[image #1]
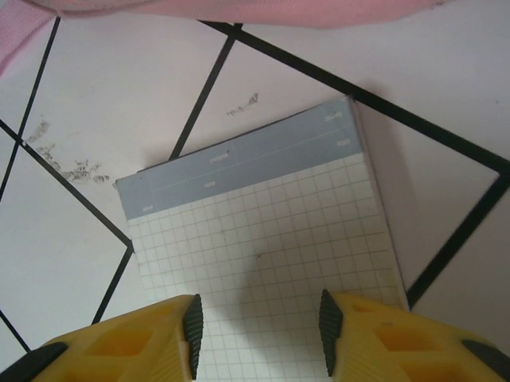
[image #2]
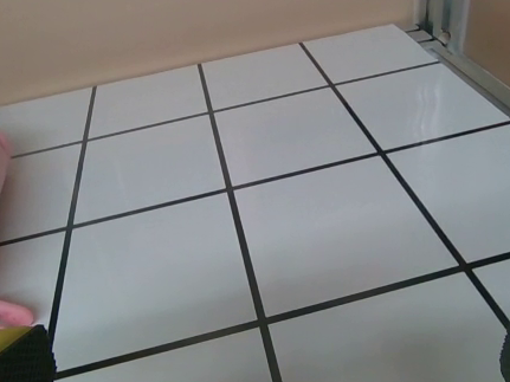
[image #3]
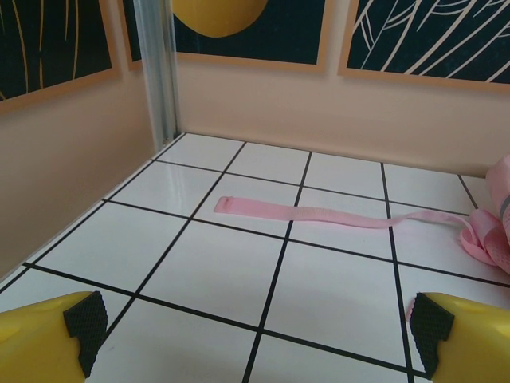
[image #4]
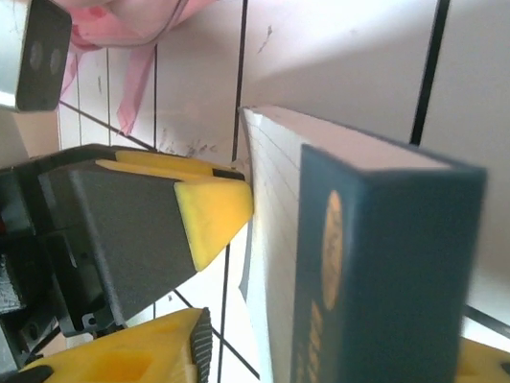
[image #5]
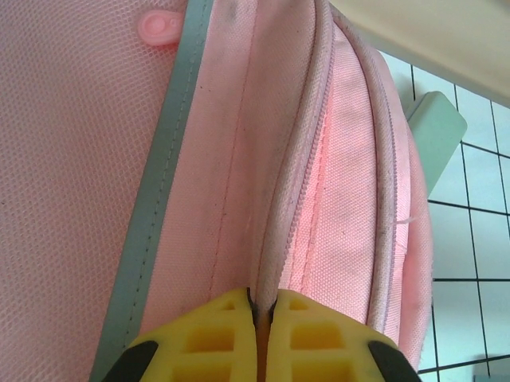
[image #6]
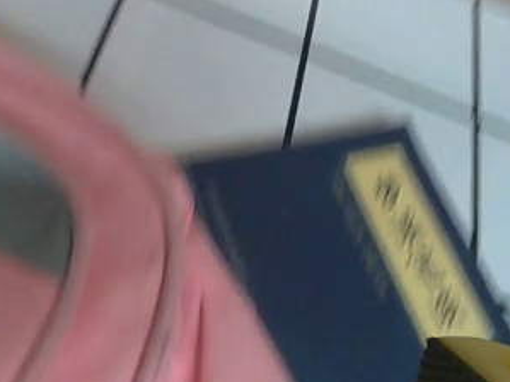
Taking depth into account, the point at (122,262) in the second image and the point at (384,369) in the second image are 146 mm apart.
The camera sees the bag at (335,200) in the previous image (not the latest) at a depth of 105 mm.
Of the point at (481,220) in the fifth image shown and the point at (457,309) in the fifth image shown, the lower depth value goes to the point at (457,309) in the fifth image shown.
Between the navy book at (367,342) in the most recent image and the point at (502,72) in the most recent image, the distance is 202 mm.
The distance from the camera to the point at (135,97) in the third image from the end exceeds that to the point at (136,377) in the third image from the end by 227 mm.
